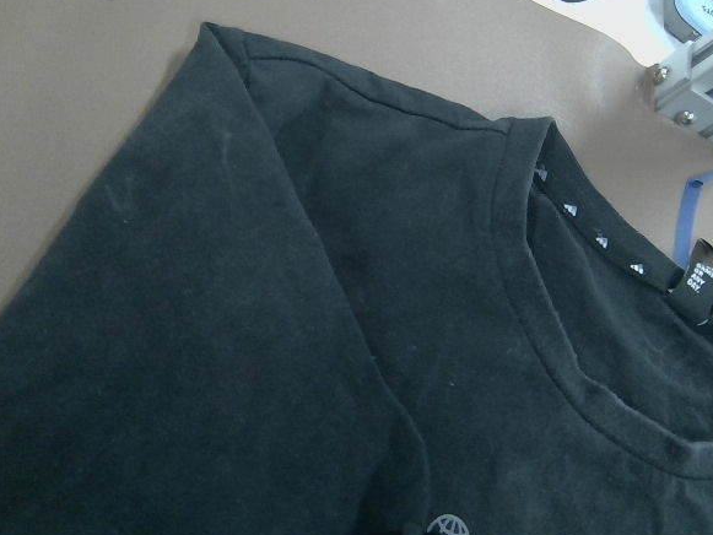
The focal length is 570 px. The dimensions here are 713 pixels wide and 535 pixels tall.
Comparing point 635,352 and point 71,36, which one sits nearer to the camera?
point 71,36

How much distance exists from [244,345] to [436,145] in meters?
0.120

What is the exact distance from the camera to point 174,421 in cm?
17.3

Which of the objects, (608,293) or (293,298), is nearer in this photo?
(293,298)

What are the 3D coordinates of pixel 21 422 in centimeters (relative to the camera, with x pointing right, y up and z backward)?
(-9.4, -4.3, -16.2)

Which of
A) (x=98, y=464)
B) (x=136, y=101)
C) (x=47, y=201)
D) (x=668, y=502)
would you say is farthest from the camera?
(x=668, y=502)

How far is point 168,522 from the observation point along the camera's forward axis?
0.550 feet

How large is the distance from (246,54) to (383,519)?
17.1 cm

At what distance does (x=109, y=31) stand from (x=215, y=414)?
0.471 ft

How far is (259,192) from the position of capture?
0.201 metres

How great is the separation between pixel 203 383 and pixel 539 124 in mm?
183

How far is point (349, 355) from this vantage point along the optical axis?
0.655 ft

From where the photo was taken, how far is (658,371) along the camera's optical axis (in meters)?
0.248

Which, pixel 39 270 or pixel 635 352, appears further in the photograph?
pixel 635 352

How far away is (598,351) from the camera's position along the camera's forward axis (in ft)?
0.788

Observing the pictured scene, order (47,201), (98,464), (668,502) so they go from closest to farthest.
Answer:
(98,464) → (47,201) → (668,502)

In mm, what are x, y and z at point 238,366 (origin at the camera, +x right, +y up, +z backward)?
(-37, -31, -183)

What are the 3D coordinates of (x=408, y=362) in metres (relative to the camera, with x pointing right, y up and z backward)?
(0.019, -0.035, -0.210)

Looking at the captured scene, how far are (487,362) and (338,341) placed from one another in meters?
0.063

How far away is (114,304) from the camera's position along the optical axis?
0.178 metres

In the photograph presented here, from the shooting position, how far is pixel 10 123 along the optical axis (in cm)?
18.8

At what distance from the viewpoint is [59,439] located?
0.163 metres

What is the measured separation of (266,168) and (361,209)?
1.59 inches
